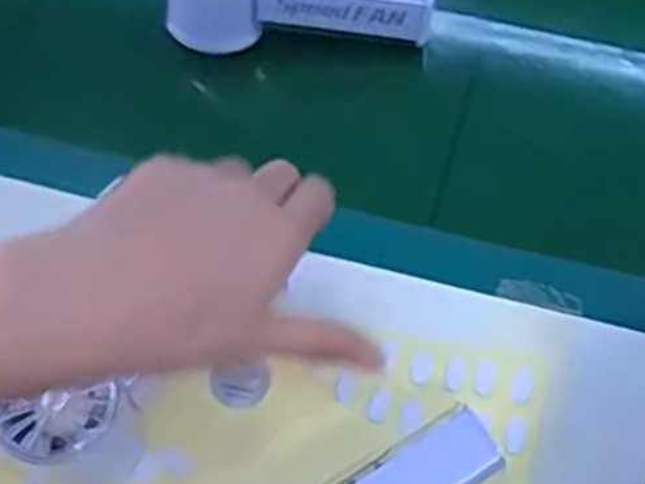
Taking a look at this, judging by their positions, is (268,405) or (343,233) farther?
(343,233)

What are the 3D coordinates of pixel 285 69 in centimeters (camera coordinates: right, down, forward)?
(-2.3, -10.8, 55.8)

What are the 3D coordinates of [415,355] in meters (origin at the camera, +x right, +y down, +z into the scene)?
(0.047, 0.057, 0.433)

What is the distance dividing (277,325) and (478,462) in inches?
4.75

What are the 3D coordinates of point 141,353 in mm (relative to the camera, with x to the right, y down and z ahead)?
(-62, 38, 303)

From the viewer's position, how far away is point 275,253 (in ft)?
1.105

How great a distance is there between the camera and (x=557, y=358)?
0.430m

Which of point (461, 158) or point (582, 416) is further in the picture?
point (461, 158)

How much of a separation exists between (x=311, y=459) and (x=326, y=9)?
258 mm

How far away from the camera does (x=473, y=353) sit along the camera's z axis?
1.424ft

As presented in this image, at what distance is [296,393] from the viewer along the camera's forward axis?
0.434 m

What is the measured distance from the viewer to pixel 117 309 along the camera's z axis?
297 millimetres

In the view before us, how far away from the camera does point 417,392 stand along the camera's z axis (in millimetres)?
431

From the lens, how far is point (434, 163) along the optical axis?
511 millimetres

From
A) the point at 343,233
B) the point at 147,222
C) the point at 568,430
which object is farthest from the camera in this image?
the point at 343,233

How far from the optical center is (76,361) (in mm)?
292

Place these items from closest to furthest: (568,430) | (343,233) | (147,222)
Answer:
1. (147,222)
2. (568,430)
3. (343,233)

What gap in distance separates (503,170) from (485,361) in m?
0.128

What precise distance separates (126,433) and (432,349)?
0.154 m

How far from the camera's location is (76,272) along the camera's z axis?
0.291 metres

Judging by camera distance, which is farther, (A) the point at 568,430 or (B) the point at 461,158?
(B) the point at 461,158

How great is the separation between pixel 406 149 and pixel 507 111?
0.065m

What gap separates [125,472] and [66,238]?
0.163m
